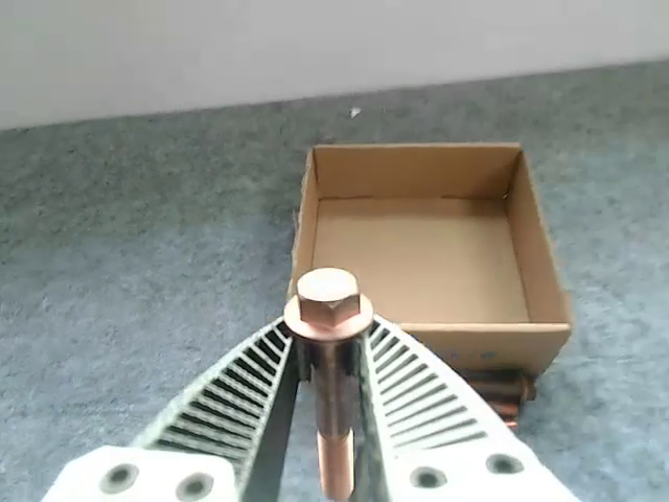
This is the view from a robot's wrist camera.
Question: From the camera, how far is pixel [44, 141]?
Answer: ~17.8 in

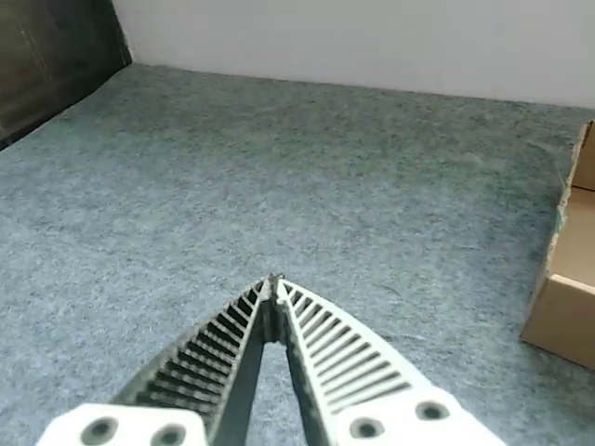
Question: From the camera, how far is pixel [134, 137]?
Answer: ~16.5 in

